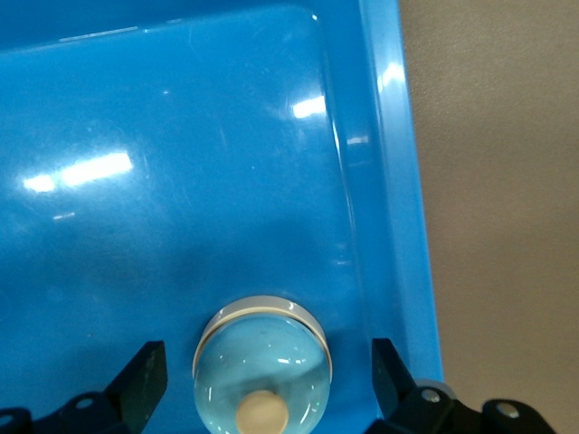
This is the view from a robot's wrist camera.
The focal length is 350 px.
Of point 469,409 and point 306,361, nearest the camera position is point 469,409.
The distance between the lens and the bell seen at 263,357 is 13.9 centimeters.
The distance from the bell seen at 263,357 to point 469,409 is 7.3 centimeters.
The camera sees point 138,42 at a depth of 14.9 centimeters.
The depth at point 257,94 is 15.4 centimeters.
Seen from the camera, point 32,88 lies at a depth of 15.0 centimeters.
Point 527,152 is at a depth of 16.5 centimeters.
